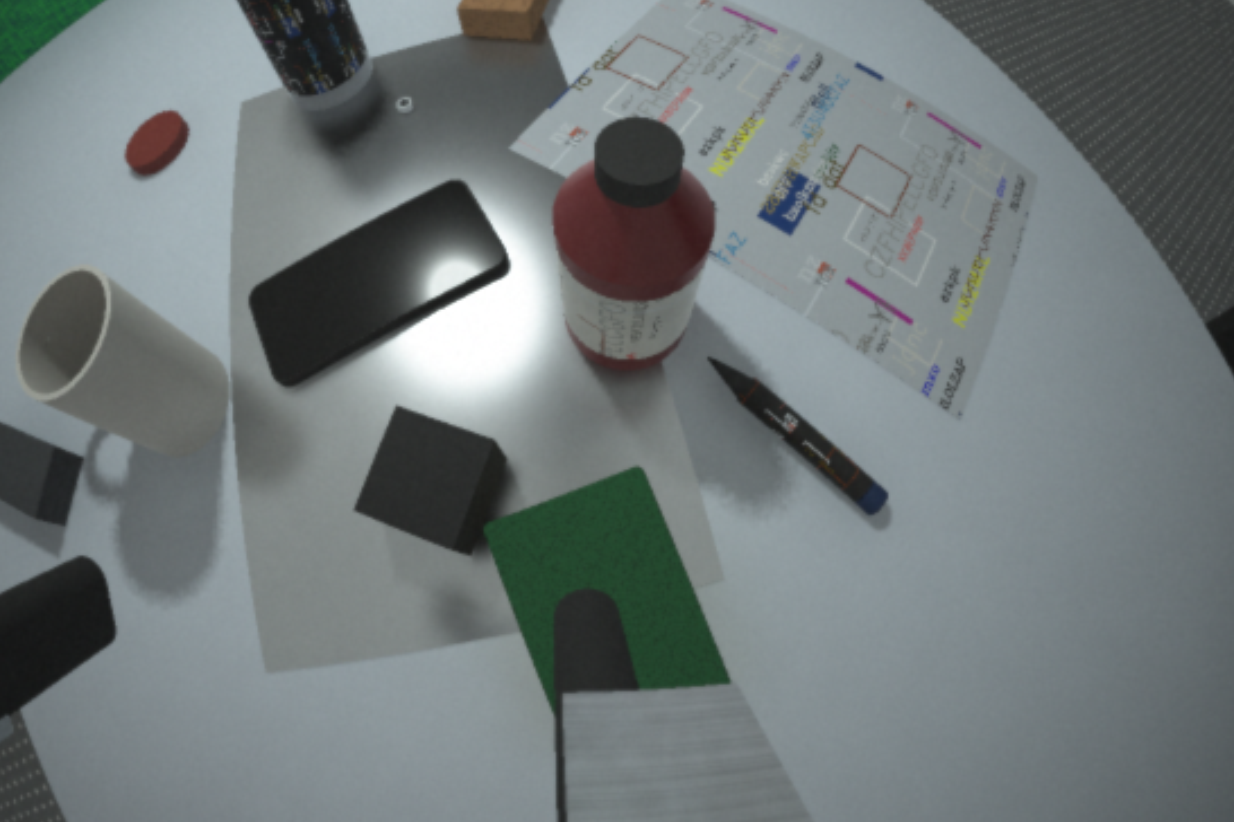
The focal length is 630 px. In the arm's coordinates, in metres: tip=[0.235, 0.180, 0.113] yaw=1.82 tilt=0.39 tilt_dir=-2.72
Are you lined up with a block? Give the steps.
Block: pixel (432, 479)
Going straight down, the gripper lands at: (472, 611)
Gap right in the image ≈ -0.010 m
Gap up in the image ≈ 0.055 m
Image right, in the arm's axes = (cos(yaw), sin(yaw)) = (cos(1.82), sin(1.82)) = (-0.247, 0.969)
Image up, in the arm's axes = (-sin(yaw), cos(yaw)) = (-0.969, -0.247)
Move = gap right * image right + gap up * image up = -0.010 * (-0.247, 0.969) + 0.055 * (-0.969, -0.247) = (-0.051, -0.023) m
New position = tip + move = (0.235, 0.180) + (-0.051, -0.023) = (0.184, 0.157) m
Length of the move = sqrt((-0.051)^2 + (-0.023)^2) = 0.056 m
Lined up (within 0.02 m)? 0.056 >= 0.02, so no
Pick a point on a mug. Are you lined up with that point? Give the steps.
Mug: pixel (127, 366)
Going straight down, the gripper lands at: (472, 611)
Gap right in the image ≈ -0.144 m
Gap up in the image ≈ 0.094 m
Image right, in the arm's axes = (cos(yaw), sin(yaw)) = (cos(1.82), sin(1.82)) = (-0.247, 0.969)
Image up, in the arm's axes = (-sin(yaw), cos(yaw)) = (-0.969, -0.247)
Move = gap right * image right + gap up * image up = -0.144 * (-0.247, 0.969) + 0.094 * (-0.969, -0.247) = (-0.056, -0.163) m
New position = tip + move = (0.235, 0.180) + (-0.056, -0.163) = (0.179, 0.017) m
Length of the move = sqrt((-0.056)^2 + (-0.163)^2) = 0.172 m
Lined up (within 0.02 m)? 0.172 >= 0.02, so no
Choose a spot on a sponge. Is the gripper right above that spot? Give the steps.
Sponge: pixel (618, 561)
Going straight down, the gripper lands at: (472, 611)
Gap right in the image ≈ 0.066 m
Gap up in the image ≈ 0.021 m
Image right, in the arm's axes = (cos(yaw), sin(yaw)) = (cos(1.82), sin(1.82)) = (-0.247, 0.969)
Image up, in the arm's axes = (-sin(yaw), cos(yaw)) = (-0.969, -0.247)
Move = gap right * image right + gap up * image up = 0.066 * (-0.247, 0.969) + 0.021 * (-0.969, -0.247) = (-0.037, 0.059) m
New position = tip + move = (0.235, 0.180) + (-0.037, 0.059) = (0.198, 0.239) m
Length of the move = sqrt((-0.037)^2 + 0.059^2) = 0.070 m
Lined up (within 0.02 m)? 0.070 >= 0.02, so no
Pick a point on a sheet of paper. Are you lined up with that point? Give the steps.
Sheet of paper: pixel (817, 181)
Going straight down, the gripper lands at: (472, 611)
Gap right in the image ≈ 0.194 m
Gap up in the image ≈ 0.230 m
Image right, in the arm's axes = (cos(yaw), sin(yaw)) = (cos(1.82), sin(1.82)) = (-0.247, 0.969)
Image up, in the arm's axes = (-sin(yaw), cos(yaw)) = (-0.969, -0.247)
Move = gap right * image right + gap up * image up = 0.194 * (-0.247, 0.969) + 0.230 * (-0.969, -0.247) = (-0.271, 0.131) m
New position = tip + move = (0.235, 0.180) + (-0.271, 0.131) = (-0.036, 0.311) m
Length of the move = sqrt((-0.271)^2 + 0.131^2) = 0.301 m
Lined up (within 0.02 m)? 0.301 >= 0.02, so no
